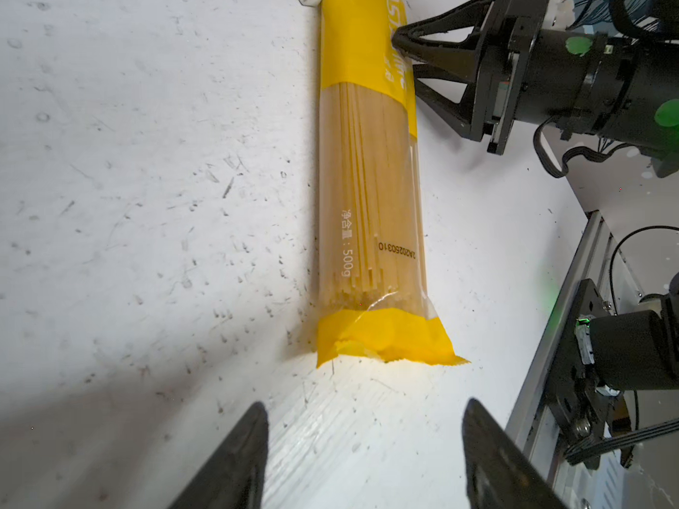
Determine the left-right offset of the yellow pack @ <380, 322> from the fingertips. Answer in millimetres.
Right 9 millimetres.

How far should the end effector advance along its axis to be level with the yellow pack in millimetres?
54 millimetres.

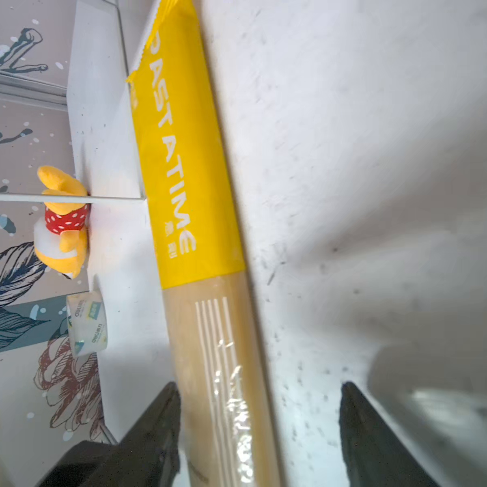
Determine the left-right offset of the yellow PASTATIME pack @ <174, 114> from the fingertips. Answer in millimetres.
Left 46 millimetres.

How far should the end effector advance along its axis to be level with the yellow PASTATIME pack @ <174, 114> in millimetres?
103 millimetres.

